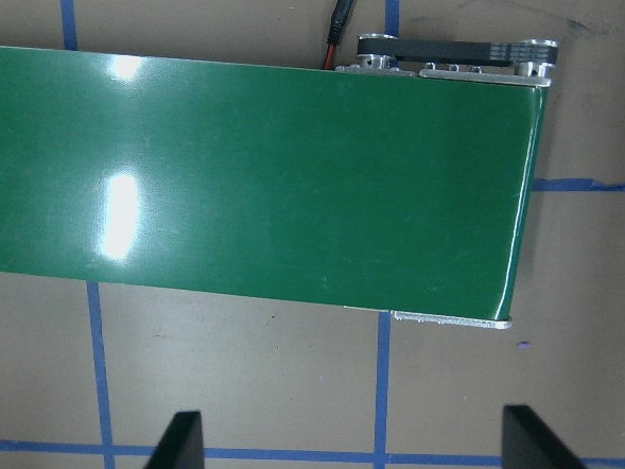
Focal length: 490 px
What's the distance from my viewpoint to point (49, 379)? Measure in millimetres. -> I'd estimate 438 mm.
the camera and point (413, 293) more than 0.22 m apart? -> yep
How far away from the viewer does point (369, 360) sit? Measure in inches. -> It's about 16.4 in away.
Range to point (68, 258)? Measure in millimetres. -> That's 335 mm.
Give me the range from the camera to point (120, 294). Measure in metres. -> Its depth is about 0.417 m.
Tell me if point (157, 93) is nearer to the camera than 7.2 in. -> nope
